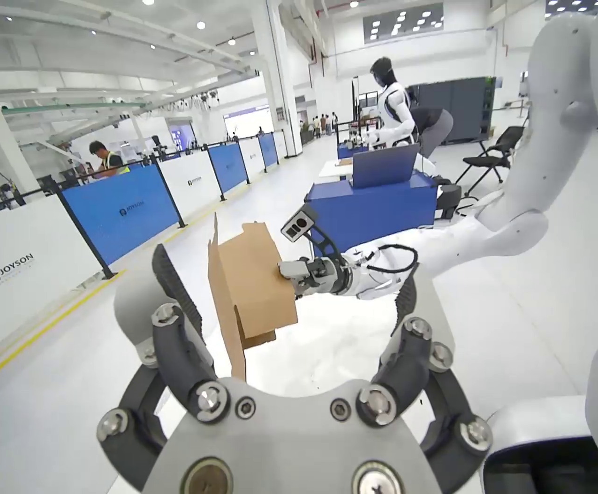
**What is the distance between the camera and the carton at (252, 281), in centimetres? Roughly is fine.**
26 centimetres

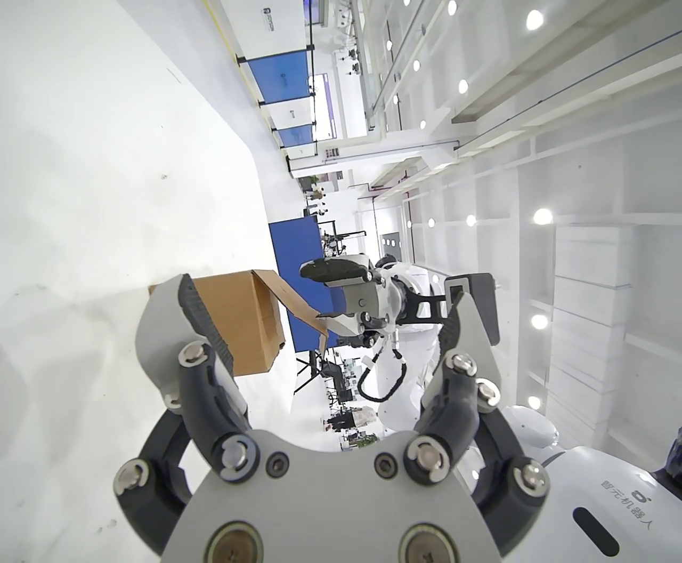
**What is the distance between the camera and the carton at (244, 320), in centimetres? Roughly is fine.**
19 centimetres

